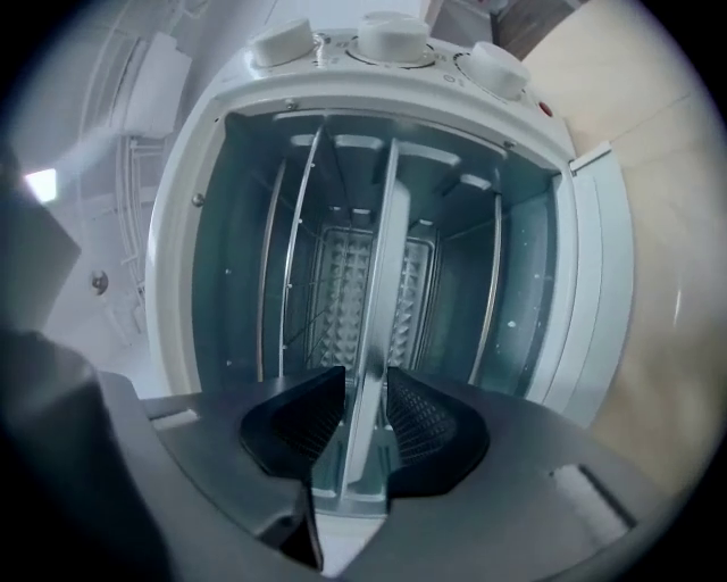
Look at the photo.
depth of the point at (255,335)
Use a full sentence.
The depth of the point at (255,335) is 13.4 centimetres.
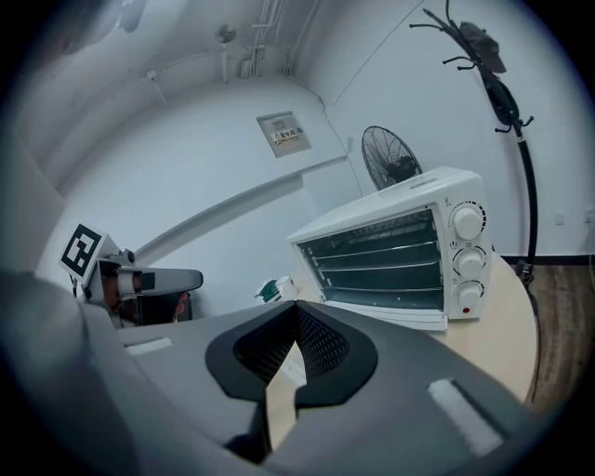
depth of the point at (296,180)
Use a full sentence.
The depth of the point at (296,180) is 147.0 centimetres.
